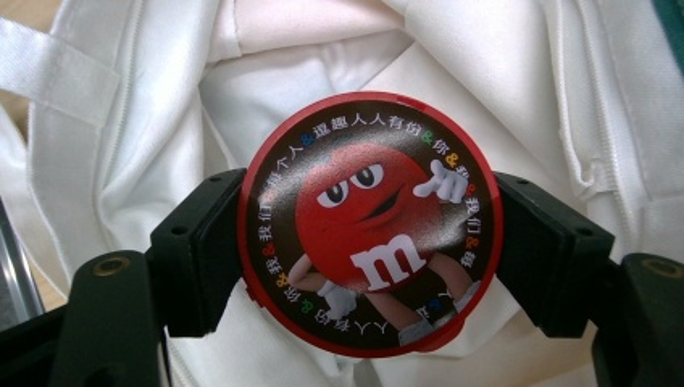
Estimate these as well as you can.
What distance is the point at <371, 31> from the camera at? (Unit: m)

0.188 meters

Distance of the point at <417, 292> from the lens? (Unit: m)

0.084 meters

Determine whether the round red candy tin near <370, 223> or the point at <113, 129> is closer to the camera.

the round red candy tin near <370, 223>

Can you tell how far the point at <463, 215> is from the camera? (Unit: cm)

8.5 centimeters

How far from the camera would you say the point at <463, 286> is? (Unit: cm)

8.4 centimeters

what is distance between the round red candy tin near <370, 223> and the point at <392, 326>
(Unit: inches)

1.0 inches

